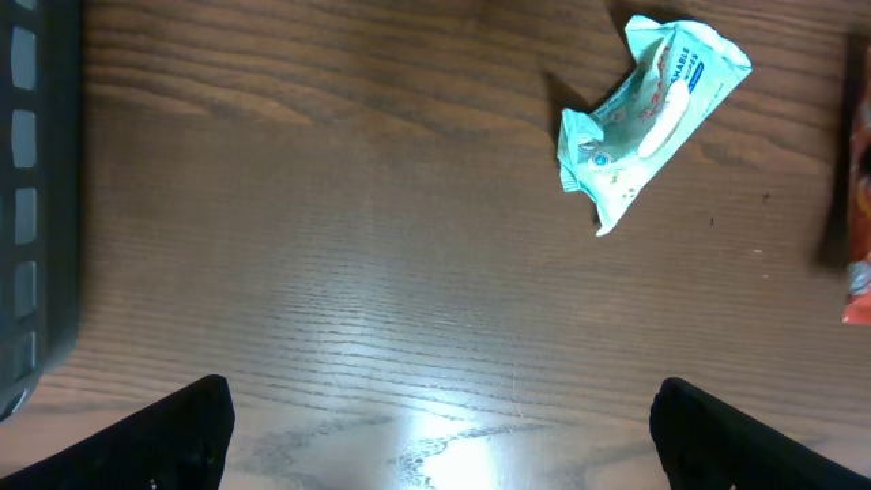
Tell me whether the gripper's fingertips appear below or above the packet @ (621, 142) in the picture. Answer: below
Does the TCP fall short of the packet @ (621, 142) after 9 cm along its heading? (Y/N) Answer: Y
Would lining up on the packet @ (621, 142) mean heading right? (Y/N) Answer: Y
